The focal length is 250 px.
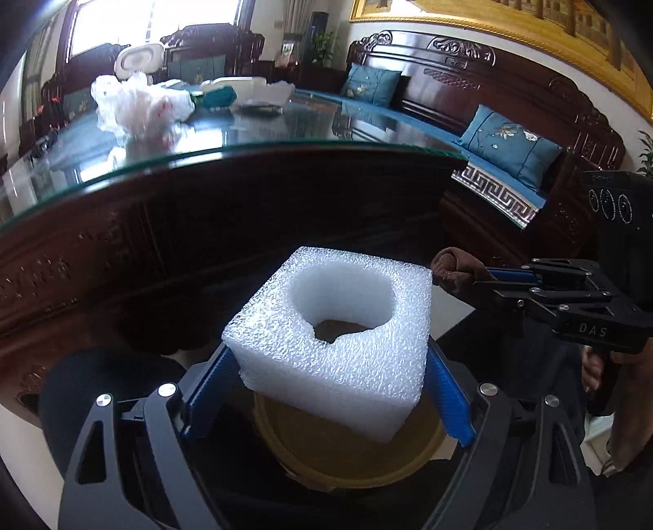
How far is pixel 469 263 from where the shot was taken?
15.8 cm

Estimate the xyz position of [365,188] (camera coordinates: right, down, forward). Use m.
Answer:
(0.048, -0.107, 0.310)

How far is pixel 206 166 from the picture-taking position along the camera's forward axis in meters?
0.18

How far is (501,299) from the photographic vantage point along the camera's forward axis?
0.13 metres

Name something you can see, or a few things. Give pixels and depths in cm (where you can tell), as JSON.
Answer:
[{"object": "round hollow", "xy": [338, 318], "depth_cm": 15.1}, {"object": "round yellow bin", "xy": [347, 456]}]

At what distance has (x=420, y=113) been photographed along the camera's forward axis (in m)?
1.32

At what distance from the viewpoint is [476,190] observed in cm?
70.2

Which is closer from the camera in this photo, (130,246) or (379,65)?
(130,246)

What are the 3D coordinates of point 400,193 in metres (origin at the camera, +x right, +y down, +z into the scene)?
(0.110, -0.120, 0.356)

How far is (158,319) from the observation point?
0.25m

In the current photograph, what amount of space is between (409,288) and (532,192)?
1051 mm

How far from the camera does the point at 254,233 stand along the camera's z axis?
271 millimetres

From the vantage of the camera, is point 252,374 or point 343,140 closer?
point 252,374

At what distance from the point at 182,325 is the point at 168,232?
0.13m

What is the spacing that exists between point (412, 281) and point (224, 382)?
0.10 metres

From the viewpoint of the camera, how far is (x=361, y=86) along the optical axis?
1453 mm

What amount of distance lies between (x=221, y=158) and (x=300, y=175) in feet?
0.29

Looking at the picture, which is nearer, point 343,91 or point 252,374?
point 252,374
